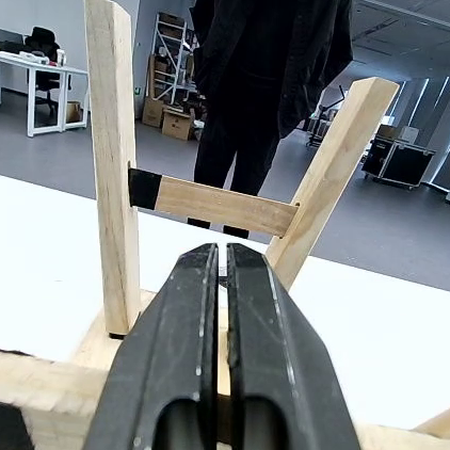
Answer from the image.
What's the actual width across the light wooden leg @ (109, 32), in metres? 0.025 metres
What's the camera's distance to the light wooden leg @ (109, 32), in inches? 6.7 inches
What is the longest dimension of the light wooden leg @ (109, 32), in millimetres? 197 millimetres
